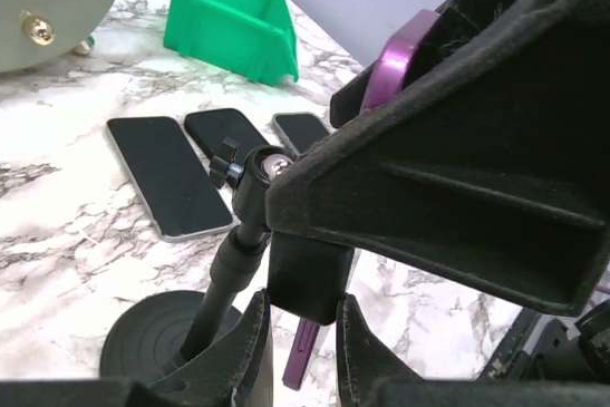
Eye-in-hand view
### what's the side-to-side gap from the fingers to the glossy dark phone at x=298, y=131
30mm to the left

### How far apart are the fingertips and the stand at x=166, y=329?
194mm

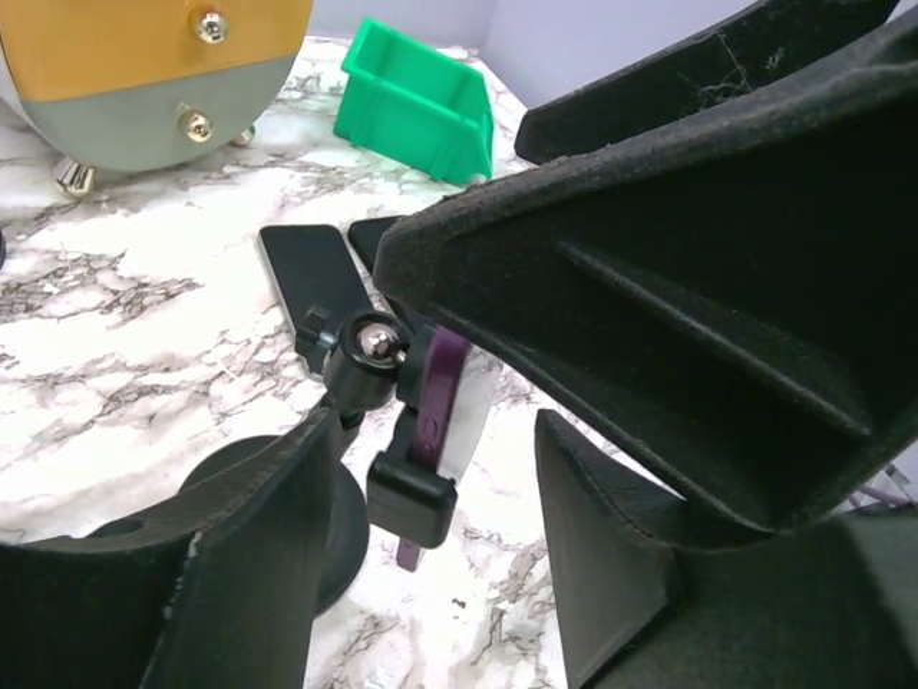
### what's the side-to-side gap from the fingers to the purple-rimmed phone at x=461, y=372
6mm to the right

